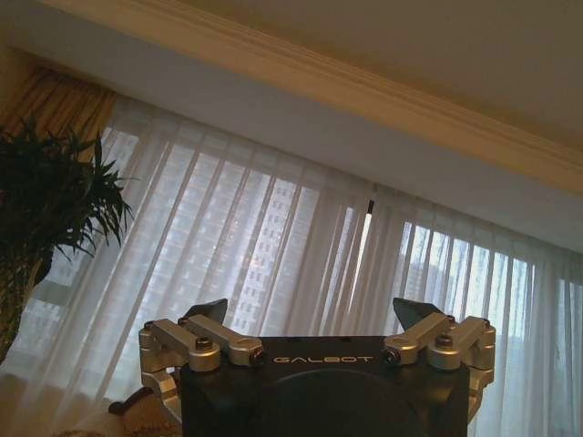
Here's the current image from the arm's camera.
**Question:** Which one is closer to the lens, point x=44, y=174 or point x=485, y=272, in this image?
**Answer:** Point x=44, y=174.

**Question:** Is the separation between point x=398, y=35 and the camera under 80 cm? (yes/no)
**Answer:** No.

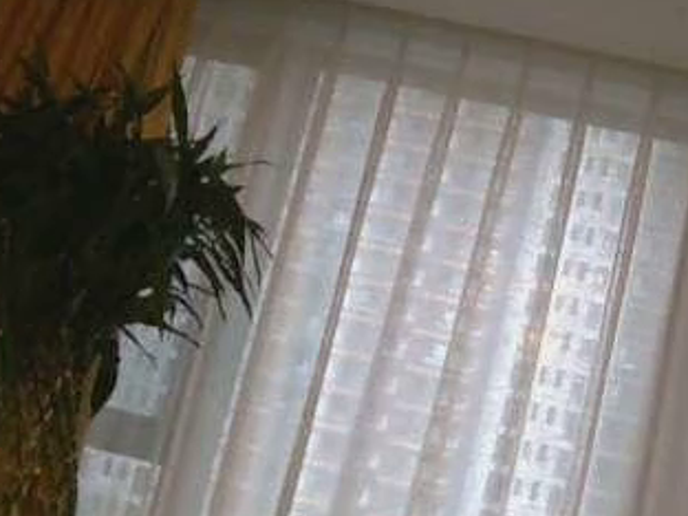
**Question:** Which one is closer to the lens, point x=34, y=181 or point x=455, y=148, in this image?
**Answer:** Point x=34, y=181.

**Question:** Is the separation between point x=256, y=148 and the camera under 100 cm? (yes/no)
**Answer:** No.

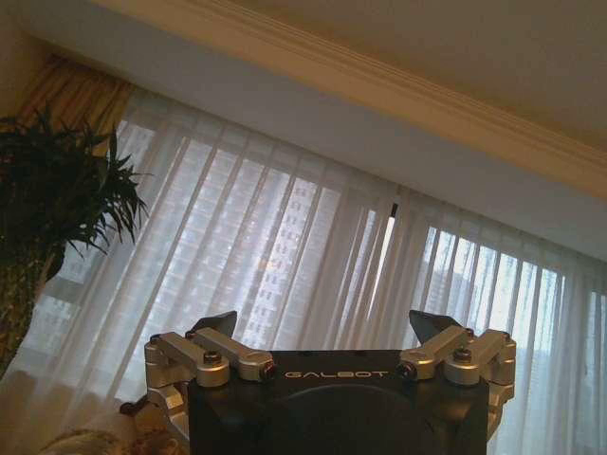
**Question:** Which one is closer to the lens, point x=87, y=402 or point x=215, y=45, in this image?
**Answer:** Point x=215, y=45.

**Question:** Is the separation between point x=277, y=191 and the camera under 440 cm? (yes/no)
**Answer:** Yes.

